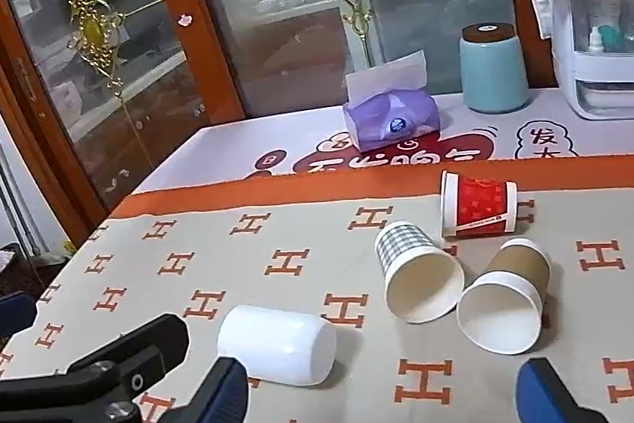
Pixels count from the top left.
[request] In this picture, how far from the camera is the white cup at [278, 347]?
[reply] approx. 36.3 cm
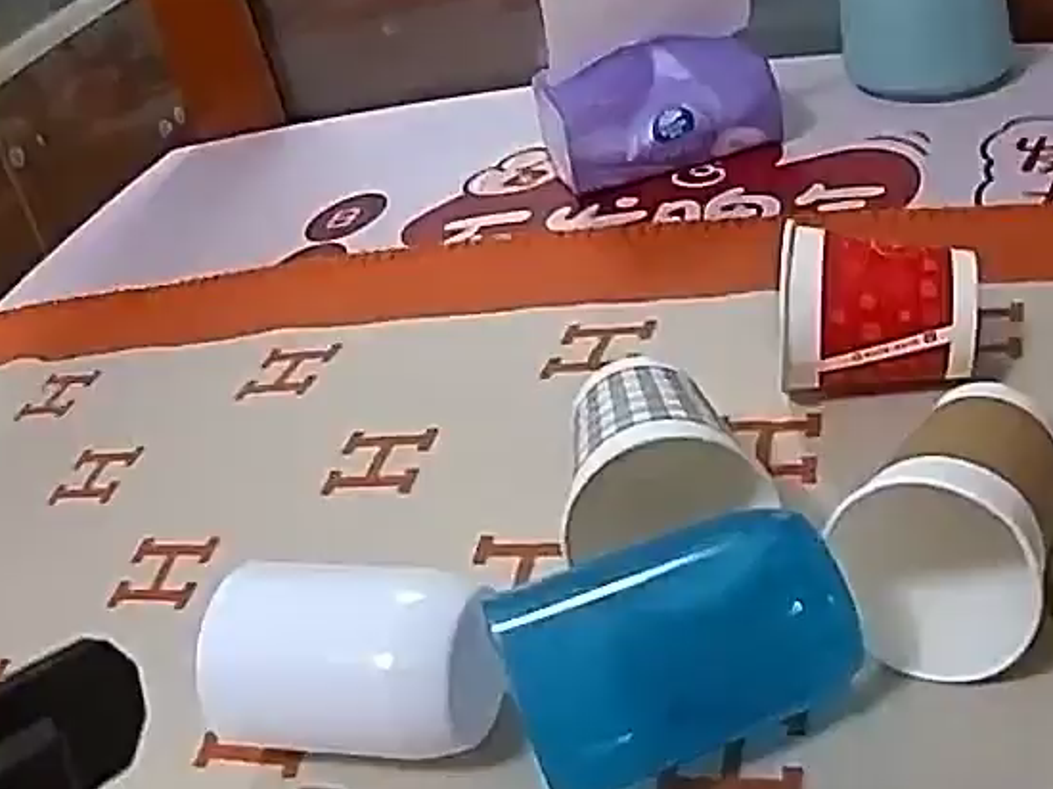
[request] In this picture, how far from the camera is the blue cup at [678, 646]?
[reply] approx. 33.4 cm
